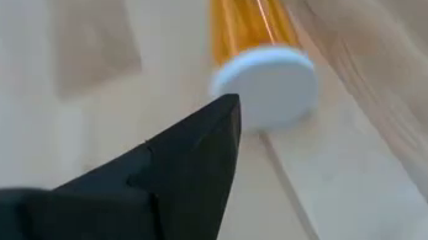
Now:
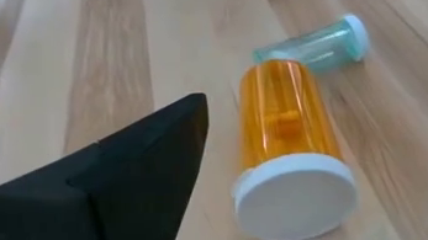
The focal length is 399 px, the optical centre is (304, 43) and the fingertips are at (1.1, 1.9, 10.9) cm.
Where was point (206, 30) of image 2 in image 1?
out of view
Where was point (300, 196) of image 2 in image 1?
[269, 85]
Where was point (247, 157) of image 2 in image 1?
[219, 55]
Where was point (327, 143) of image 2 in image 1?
[288, 38]
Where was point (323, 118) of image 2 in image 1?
[284, 19]
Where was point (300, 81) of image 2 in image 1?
out of view
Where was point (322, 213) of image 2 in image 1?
[292, 99]
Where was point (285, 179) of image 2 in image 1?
[253, 71]
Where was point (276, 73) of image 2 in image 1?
out of view
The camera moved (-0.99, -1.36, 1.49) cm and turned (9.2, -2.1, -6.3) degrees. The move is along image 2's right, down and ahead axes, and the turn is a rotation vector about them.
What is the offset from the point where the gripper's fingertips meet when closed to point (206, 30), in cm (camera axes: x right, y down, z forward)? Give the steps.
In image 1: out of view, so can't triangulate
Estimated depth ≈ 27.2 cm
Right of the camera = (x - centre x) * depth / focal length = (206 - 304) * 27.2 / 399 = -6.7 cm
Down from the camera = (y - centre y) * depth / focal length = (30 - 43) * 27.2 / 399 = -0.9 cm
From the fingertips = (right, down, depth) - fingertips = (-6.7, -0.9, 27.2) - (1.1, 1.9, 10.9) = (-7.8, -2.8, 16.3) cm
Between the fingers? no
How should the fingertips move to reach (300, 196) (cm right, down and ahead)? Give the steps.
In image 1: (269, 85)
Lens distortion: small
Without the rotation = (269, 85) rotated by (-9.2, 2.1, 6.3) degrees = (275, 148)
Disparity in y = 148 - 196 = -48 px
Pixels from centre = 148 - 43 = 105 px
Depth = (focal length * move down - pixels from centre * move ahead) / disparity = (399 * (-1.36) - 105 * 1.49) / (-48) = (-542.64 - 156.45) / (-48) = -699.09 / (-48) = 14.6 cm
Right of the camera = (x - centre x) * depth / focal length = (300 - 304) * 14.6 / 399 = -0.1 cm
Down from the camera = (y - centre y) * depth / focal length = (196 - 43) * 14.6 / 399 = 5.6 cm
From the fingertips = (right, down, depth) - fingertips = (-0.1, 5.6, 14.6) - (1.1, 1.9, 10.9) = (-1.2, 3.7, 3.7) cm
Between the fingers? no
